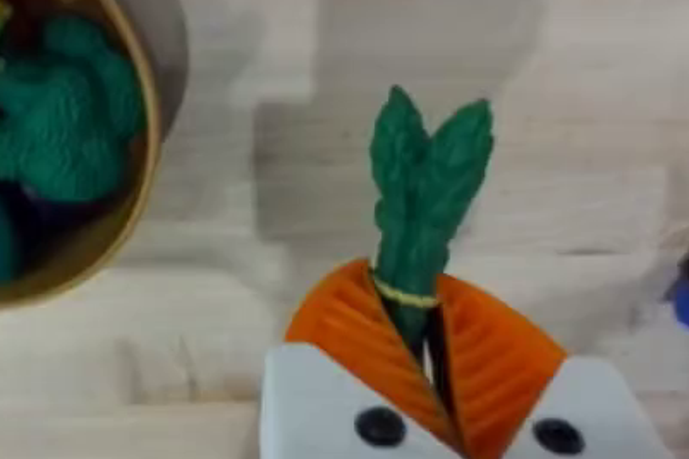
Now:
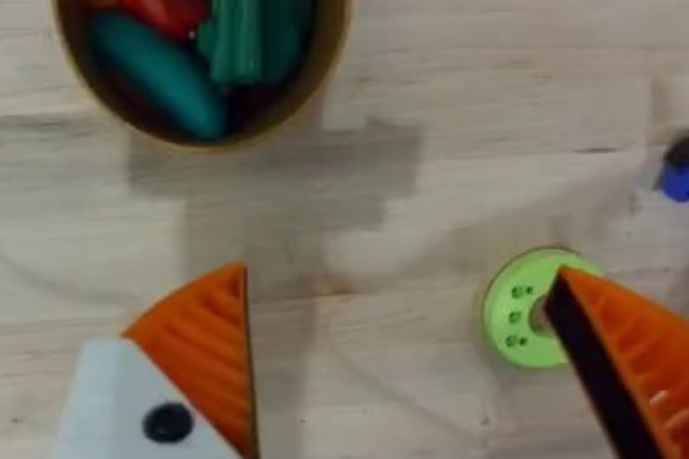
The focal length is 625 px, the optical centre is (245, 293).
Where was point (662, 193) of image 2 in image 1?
[674, 312]
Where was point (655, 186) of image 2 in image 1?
[666, 297]
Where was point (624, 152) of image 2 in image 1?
[626, 255]
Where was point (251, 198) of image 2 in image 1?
[127, 293]
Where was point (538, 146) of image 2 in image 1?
[504, 245]
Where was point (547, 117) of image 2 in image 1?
[518, 210]
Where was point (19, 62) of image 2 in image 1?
out of view
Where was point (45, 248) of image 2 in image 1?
out of view
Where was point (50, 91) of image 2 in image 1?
out of view
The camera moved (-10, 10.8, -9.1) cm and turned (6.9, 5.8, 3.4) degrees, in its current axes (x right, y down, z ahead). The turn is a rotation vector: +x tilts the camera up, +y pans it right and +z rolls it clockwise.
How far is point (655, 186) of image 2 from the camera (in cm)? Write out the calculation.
In image 1: (666, 297)
Lens distortion: small
With the camera's turn undone = (666, 297) rotated by (-6.9, -5.8, -3.4) degrees = (583, 348)
Parallax in y = 348 - 186 = 162 px
Pixels from centre = 348 - 293 = 55 px
Depth = (focal length * move down - pixels from centre * move ahead) / parallax = (625 * 10.8 - 55 * (-9.1)) / 162 = (6750 - (-500.5)) / 162 = 7250.5 / 162 = 44.8 cm
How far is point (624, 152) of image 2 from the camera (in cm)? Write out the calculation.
In image 1: (626, 255)
Lens distortion: small
With the camera's turn undone = (626, 255) rotated by (-6.9, -5.8, -3.4) degrees = (543, 311)
Parallax in y = 311 - 152 = 159 px
Pixels from centre = 311 - 293 = 18 px
Depth = (focal length * move down - pixels from centre * move ahead) / parallax = (625 * 10.8 - 18 * (-9.1)) / 159 = (6750 - (-163.8)) / 159 = 6913.8 / 159 = 43.5 cm
